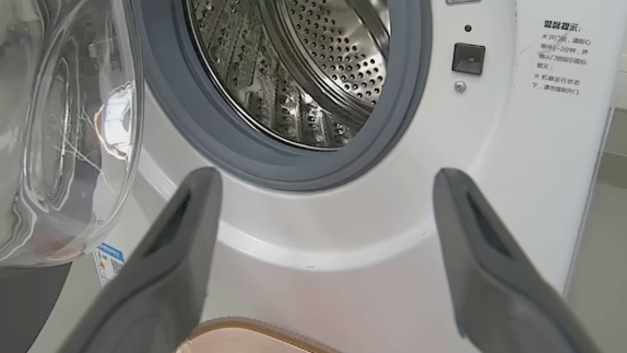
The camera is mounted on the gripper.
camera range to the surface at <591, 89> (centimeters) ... 34
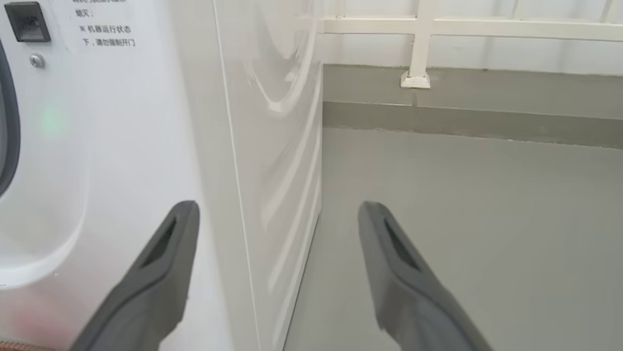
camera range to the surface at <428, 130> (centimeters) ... 108
